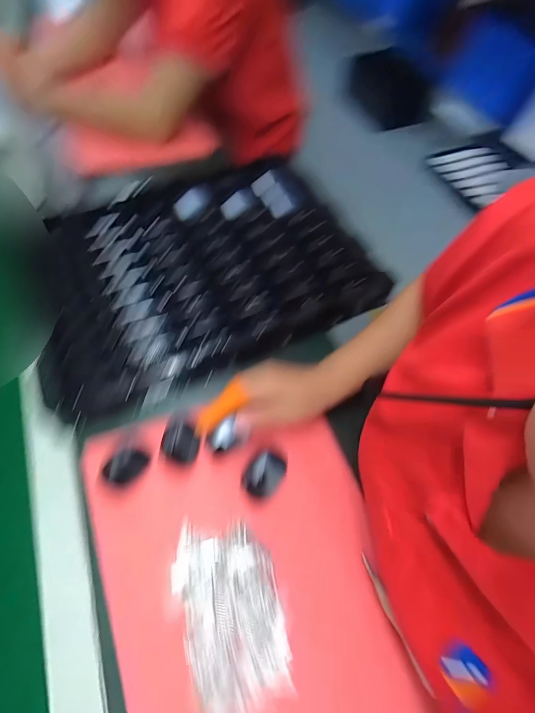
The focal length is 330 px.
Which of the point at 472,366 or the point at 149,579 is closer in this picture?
the point at 472,366

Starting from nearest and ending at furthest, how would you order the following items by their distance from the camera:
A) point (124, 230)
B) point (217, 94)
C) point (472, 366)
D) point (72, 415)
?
1. point (472, 366)
2. point (72, 415)
3. point (124, 230)
4. point (217, 94)

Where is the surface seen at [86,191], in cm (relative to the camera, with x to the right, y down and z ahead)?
(-31.4, -28.7, 58.5)

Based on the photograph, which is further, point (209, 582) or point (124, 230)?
point (124, 230)

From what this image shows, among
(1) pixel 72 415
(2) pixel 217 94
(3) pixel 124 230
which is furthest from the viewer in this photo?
(2) pixel 217 94

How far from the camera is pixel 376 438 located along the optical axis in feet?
0.98

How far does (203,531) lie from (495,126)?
2.49 meters

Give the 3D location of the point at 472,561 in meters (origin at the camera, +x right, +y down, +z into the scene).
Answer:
(0.119, 0.118, 0.192)

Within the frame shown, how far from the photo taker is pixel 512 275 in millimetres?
204

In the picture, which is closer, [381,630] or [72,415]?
[381,630]

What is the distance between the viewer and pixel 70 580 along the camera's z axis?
311 millimetres

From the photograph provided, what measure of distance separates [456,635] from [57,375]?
0.44 m

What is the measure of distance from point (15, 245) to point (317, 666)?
64.8 cm

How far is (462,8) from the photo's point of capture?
179.0 cm

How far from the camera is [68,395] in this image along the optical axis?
0.38 meters

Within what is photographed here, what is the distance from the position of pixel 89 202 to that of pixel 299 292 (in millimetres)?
401

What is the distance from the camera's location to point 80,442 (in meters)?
0.37

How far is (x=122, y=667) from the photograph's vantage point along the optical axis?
27.7 centimetres

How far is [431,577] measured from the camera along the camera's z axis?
0.23 metres

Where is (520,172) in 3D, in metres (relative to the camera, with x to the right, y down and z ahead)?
(1.368, -0.993, 1.821)

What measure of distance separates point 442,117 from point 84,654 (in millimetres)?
2750

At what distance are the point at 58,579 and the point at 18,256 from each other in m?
0.46

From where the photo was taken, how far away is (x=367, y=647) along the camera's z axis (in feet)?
0.96
